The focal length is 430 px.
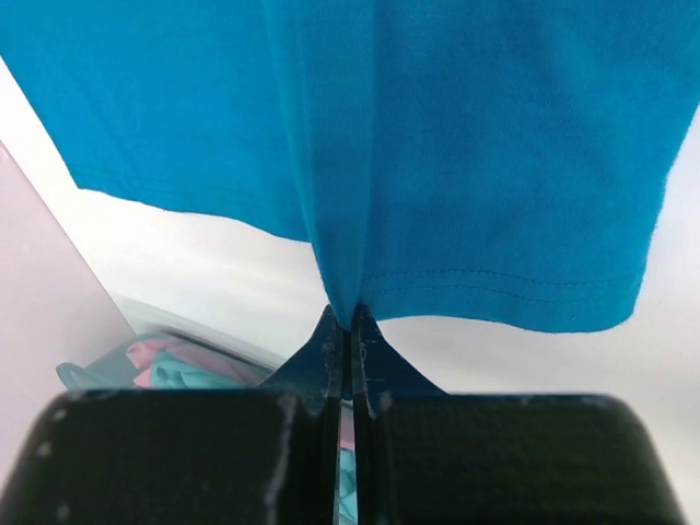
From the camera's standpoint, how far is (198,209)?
23.7 centimetres

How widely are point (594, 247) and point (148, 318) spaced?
1.269 feet

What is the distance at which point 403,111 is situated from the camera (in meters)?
0.141

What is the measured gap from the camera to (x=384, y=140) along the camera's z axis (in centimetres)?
14.9

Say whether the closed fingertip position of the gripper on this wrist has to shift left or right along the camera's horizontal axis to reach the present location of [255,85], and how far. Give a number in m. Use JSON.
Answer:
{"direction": "left", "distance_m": 0.036}

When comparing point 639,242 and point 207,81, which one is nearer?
point 639,242

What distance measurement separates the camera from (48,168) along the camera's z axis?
1.021ft

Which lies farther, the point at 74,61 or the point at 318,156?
the point at 74,61

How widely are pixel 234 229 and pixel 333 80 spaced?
0.123 metres

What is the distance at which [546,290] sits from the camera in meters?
0.155

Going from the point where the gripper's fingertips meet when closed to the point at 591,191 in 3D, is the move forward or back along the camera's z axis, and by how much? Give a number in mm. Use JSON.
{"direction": "back", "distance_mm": 22}

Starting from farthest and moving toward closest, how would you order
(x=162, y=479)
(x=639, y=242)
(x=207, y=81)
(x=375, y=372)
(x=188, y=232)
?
(x=188, y=232), (x=207, y=81), (x=639, y=242), (x=375, y=372), (x=162, y=479)

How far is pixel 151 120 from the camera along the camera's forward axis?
211 mm

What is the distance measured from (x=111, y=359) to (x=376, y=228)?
12.51 inches

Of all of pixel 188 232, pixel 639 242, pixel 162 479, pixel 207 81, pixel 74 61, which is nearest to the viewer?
pixel 162 479

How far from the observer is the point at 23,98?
265mm

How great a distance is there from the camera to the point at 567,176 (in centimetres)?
12.9

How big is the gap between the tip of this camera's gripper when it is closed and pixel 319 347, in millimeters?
46

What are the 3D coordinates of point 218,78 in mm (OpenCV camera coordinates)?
(-55, -76, 172)

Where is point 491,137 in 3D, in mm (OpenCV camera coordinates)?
(44, -41, 134)

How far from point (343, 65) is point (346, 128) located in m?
0.020

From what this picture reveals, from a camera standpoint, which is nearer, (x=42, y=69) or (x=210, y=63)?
(x=210, y=63)

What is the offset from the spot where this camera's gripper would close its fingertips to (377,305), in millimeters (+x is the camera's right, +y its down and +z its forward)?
(12, -1, 34)

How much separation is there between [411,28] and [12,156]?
0.351 metres

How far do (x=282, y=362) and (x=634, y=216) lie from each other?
24.7 cm

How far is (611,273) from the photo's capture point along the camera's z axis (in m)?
0.140

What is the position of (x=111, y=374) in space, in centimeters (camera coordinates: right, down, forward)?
(-21.8, 9.8, 38.0)
